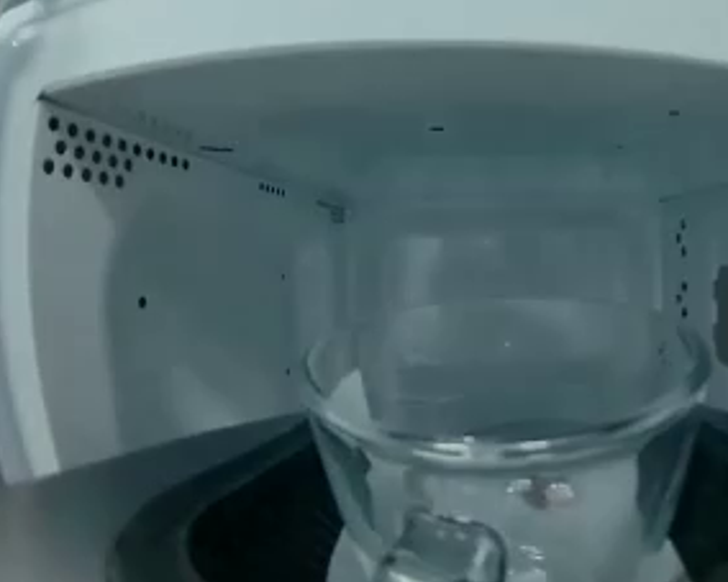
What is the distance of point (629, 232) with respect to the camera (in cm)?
27.6

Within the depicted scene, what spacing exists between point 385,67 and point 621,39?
0.145 feet

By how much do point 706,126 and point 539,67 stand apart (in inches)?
2.26

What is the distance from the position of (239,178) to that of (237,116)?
3.64 inches

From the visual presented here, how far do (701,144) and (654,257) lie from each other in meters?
0.24

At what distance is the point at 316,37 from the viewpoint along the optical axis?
0.242 ft

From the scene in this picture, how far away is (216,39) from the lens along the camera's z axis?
0.08 meters

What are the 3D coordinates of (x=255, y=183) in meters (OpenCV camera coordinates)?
(-0.056, -0.052, 0.198)

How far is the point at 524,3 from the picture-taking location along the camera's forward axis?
52mm

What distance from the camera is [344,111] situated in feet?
0.30

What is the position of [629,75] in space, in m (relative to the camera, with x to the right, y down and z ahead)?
(0.051, -0.043, 0.057)

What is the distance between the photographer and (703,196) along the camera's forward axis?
0.20 metres

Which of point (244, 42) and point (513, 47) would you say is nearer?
point (513, 47)

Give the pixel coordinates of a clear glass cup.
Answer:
(506,439)

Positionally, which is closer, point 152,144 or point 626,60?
point 626,60

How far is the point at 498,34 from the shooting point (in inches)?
2.17

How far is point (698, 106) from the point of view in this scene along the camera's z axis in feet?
0.24

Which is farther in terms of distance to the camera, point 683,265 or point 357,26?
point 683,265
